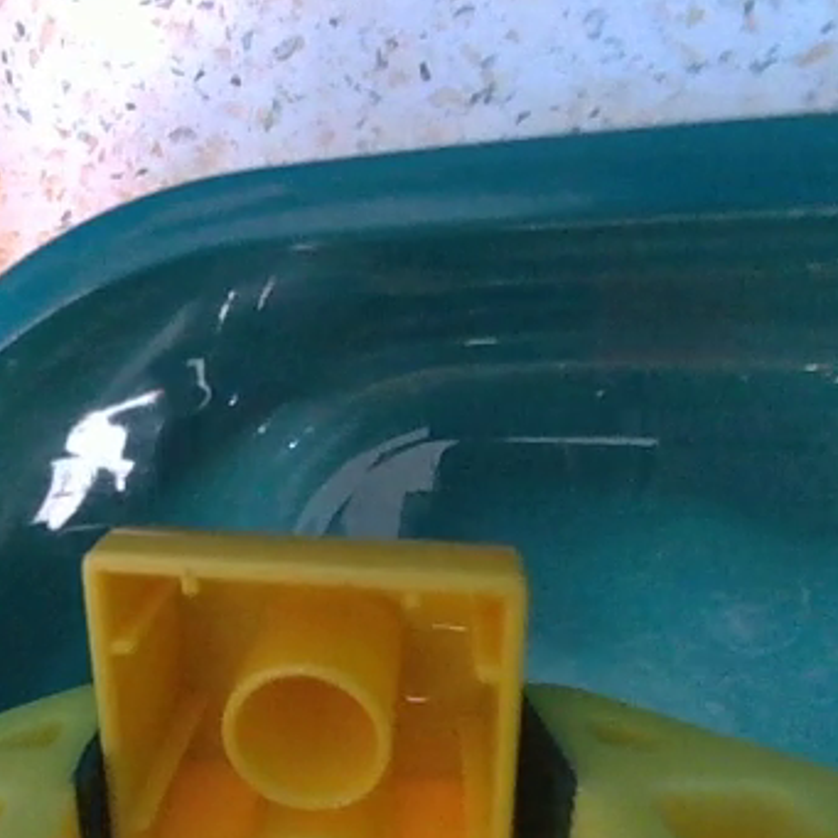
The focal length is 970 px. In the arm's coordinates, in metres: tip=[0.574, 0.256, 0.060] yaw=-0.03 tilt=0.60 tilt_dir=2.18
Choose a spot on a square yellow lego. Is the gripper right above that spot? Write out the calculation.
Square yellow lego: at (310, 696)
Going straight down, the gripper lands at: (320, 730)
Offset right in the picture ≈ 0.005 m
Offset up in the picture ≈ 0.008 m
Picture right, in the arm's axes = (cos(yaw), sin(yaw)) = (cos(-0.03), sin(-0.03)) = (1.000, -0.030)
Picture up, in the arm's axes = (-sin(yaw), cos(yaw)) = (0.030, 1.000)
Move = offset right × picture right + offset up × picture up = 0.005 × (1.000, -0.030) + 0.008 × (0.030, 1.000) = (0.005, 0.008) m
New position = tip + move = (0.574, 0.256) + (0.005, 0.008) = (0.579, 0.264) m
Distance to move = √(0.005² + 0.008²) = 0.009 m
Lined up (within 0.02 m)? 0.009 < 0.02, so yes
